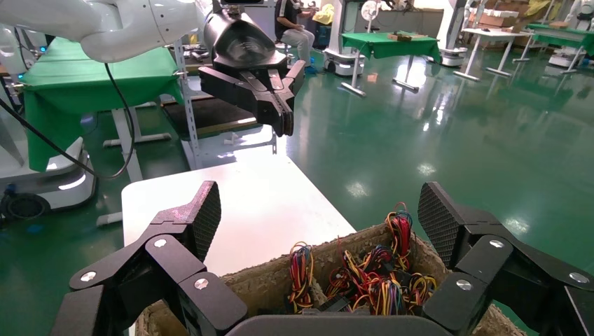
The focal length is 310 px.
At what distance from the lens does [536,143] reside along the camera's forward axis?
2717 millimetres

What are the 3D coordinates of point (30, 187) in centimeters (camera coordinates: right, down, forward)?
(-145.8, 8.5, 164.1)

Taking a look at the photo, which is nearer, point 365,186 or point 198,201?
point 198,201

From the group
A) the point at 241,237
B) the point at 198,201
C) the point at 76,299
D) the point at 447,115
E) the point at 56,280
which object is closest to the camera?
the point at 76,299

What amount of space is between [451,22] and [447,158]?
3439 mm

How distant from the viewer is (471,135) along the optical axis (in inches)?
110.44

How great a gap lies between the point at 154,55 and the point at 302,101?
2.014 m

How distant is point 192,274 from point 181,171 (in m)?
2.200

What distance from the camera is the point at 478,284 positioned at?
0.254ft

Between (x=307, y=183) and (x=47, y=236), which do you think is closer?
(x=307, y=183)

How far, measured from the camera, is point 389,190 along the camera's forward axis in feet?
6.825

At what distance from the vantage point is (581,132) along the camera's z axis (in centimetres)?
292.4

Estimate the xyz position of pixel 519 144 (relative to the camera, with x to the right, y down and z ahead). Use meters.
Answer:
(1.956, -0.240, 2.691)

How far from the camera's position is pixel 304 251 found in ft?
1.322

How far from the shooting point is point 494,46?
5717mm

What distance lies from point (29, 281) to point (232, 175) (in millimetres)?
1160

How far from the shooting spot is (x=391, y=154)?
249.2 centimetres

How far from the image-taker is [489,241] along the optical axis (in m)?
0.096

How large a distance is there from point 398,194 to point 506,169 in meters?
0.991

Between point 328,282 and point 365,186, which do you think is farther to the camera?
point 365,186

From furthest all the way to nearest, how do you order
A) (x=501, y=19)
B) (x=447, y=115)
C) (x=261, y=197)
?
1. (x=501, y=19)
2. (x=447, y=115)
3. (x=261, y=197)

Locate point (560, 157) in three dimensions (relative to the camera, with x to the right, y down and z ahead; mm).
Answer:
(2160, -114, 2506)

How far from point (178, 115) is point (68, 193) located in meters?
0.747
